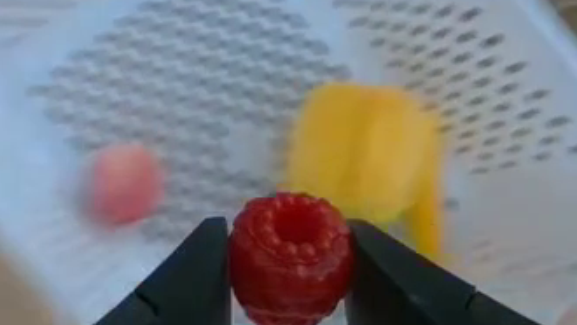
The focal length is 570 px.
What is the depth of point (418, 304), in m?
0.072
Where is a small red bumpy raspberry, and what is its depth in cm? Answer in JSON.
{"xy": [291, 262], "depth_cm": 9.9}
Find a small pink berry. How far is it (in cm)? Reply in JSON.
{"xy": [121, 180], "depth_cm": 20.5}
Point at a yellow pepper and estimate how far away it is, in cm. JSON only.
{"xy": [371, 152], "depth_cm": 19.2}
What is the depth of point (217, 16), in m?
0.233
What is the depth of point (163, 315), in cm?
6.9
